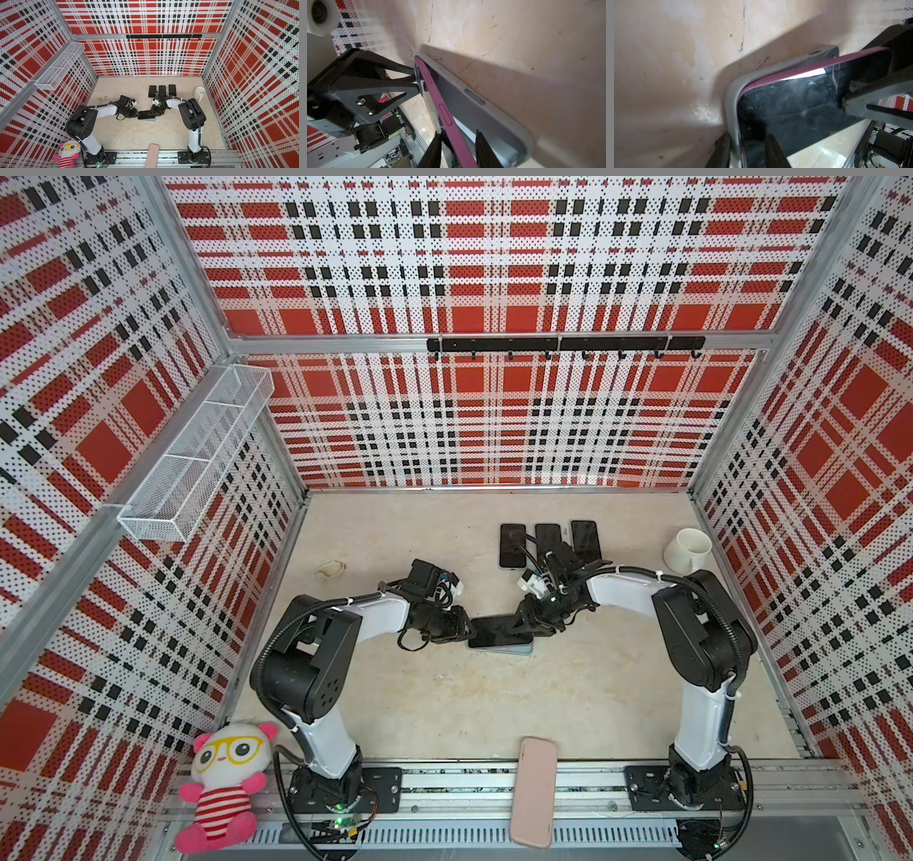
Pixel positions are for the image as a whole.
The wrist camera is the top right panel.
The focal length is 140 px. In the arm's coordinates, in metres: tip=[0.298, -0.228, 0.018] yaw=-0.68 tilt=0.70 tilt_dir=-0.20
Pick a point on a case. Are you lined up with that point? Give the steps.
Case: at (732, 100)
Going straight down, the gripper lands at: (746, 144)
Offset right in the picture ≈ -0.011 m
Offset up in the picture ≈ 0.032 m
Picture right, in the arm's axes = (cos(yaw), sin(yaw)) = (cos(-0.68), sin(-0.68)) = (0.778, -0.629)
Picture up, in the arm's axes = (-sin(yaw), cos(yaw)) = (0.629, 0.778)
Move = offset right * picture right + offset up * picture up = -0.011 * (0.778, -0.629) + 0.032 * (0.629, 0.778) = (0.012, 0.032) m
New position = tip + move = (0.298, -0.228) + (0.012, 0.032) = (0.310, -0.196) m
Length of the move = sqrt(0.012^2 + 0.032^2) = 0.034 m
Lined up (within 0.02 m)? 0.034 >= 0.02, so no
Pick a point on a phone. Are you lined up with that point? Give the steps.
Phone: at (793, 104)
Going straight down, the gripper lands at: (746, 144)
Offset right in the picture ≈ 0.032 m
Offset up in the picture ≈ 0.023 m
Picture right, in the arm's axes = (cos(yaw), sin(yaw)) = (cos(-0.68), sin(-0.68)) = (0.778, -0.629)
Picture up, in the arm's axes = (-sin(yaw), cos(yaw)) = (0.629, 0.778)
Move = offset right * picture right + offset up * picture up = 0.032 * (0.778, -0.629) + 0.023 * (0.629, 0.778) = (0.039, -0.002) m
New position = tip + move = (0.298, -0.228) + (0.039, -0.002) = (0.337, -0.230) m
Length of the move = sqrt(0.039^2 + (-0.002)^2) = 0.039 m
Lined up (within 0.02 m)? 0.039 >= 0.02, so no
